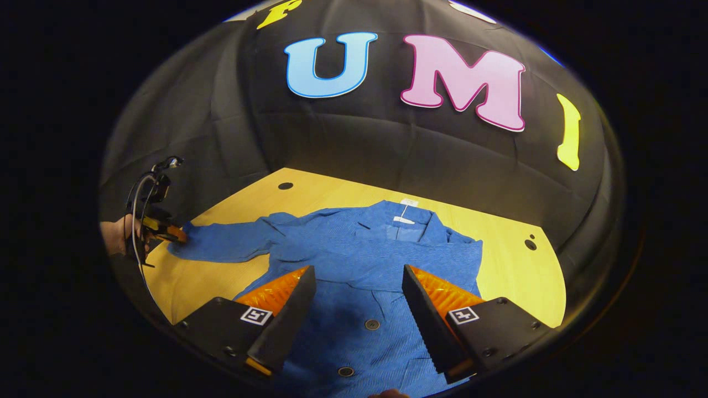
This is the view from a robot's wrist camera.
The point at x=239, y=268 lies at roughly 27.7 cm from the camera.
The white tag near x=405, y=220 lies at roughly 43.6 cm from the camera.
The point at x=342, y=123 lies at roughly 49.7 cm from the camera.
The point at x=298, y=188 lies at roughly 56.9 cm from the camera.
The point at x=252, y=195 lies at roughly 51.3 cm from the camera.
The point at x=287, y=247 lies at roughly 31.8 cm from the camera.
